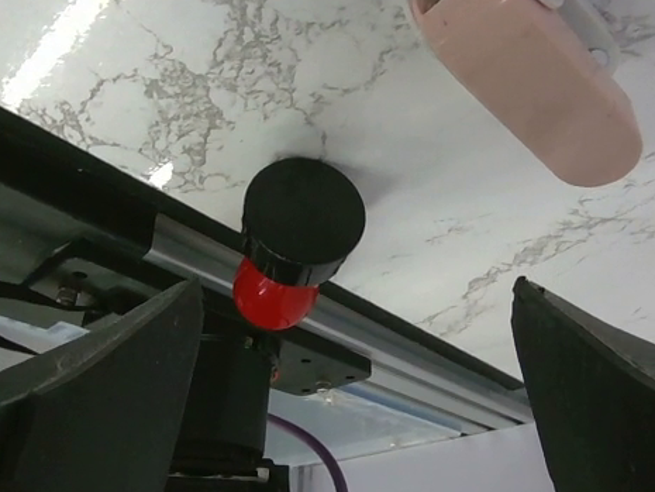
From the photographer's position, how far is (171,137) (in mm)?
188

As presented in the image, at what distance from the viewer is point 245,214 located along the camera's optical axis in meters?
0.178

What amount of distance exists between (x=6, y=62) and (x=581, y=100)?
0.519 feet

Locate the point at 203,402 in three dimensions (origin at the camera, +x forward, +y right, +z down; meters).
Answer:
(0.269, -0.058, 0.074)

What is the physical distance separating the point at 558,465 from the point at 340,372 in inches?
10.03

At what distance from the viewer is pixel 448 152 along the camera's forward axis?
0.189 metres

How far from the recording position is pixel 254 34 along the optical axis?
151mm

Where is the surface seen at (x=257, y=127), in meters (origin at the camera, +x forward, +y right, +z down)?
(0.182, -0.023, -0.039)

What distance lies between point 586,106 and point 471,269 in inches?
5.82

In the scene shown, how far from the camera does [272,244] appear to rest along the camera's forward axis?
0.571 ft

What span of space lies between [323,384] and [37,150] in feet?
0.795

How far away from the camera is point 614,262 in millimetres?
250

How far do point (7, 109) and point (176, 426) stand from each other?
118mm

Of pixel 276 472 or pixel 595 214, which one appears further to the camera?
pixel 276 472

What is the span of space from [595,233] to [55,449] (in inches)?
8.48

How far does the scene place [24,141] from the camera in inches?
8.21

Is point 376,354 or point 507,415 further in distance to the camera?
point 507,415

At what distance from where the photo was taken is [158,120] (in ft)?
0.593

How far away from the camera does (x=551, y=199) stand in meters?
0.210

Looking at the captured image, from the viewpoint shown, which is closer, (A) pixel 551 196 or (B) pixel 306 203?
(B) pixel 306 203

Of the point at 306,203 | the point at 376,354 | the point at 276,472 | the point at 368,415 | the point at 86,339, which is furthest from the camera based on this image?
the point at 368,415

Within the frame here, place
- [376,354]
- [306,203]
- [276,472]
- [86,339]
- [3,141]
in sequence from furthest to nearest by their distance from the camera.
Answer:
1. [376,354]
2. [276,472]
3. [3,141]
4. [306,203]
5. [86,339]

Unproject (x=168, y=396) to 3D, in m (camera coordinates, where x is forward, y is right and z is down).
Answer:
(0.127, -0.035, 0.033)
